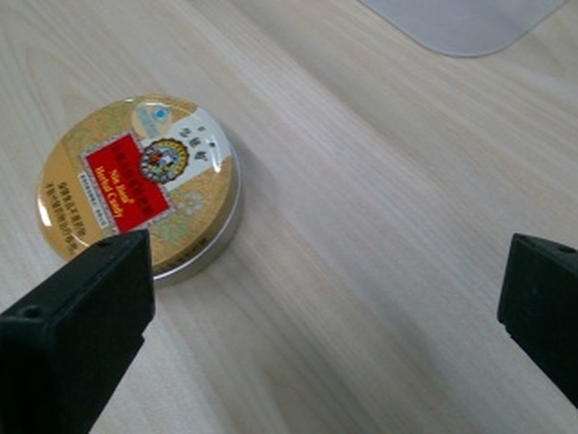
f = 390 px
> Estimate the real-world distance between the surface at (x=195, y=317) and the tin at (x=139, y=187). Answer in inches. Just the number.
1.9
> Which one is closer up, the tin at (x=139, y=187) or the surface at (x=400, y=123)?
tin at (x=139, y=187)
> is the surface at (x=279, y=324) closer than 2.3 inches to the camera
no
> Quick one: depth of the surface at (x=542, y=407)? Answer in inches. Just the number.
4.7
